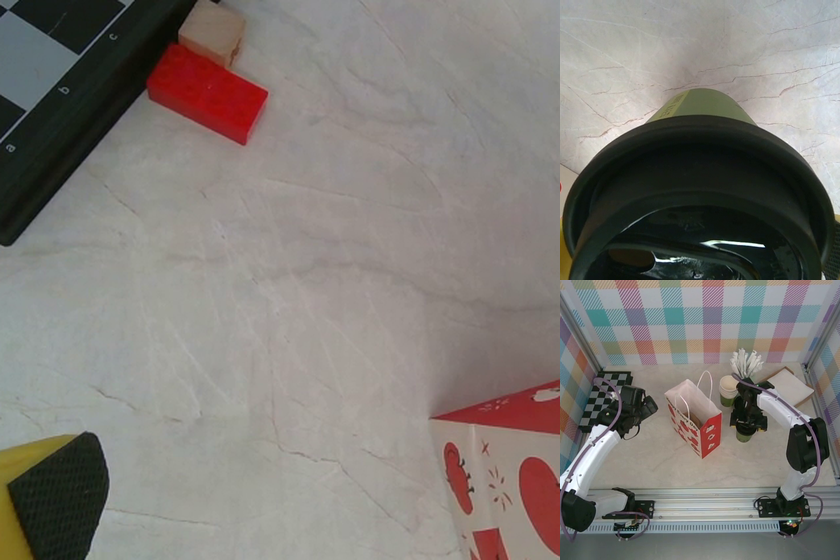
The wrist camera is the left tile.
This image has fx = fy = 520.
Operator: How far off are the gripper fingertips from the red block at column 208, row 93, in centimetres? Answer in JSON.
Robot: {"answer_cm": 26.7}
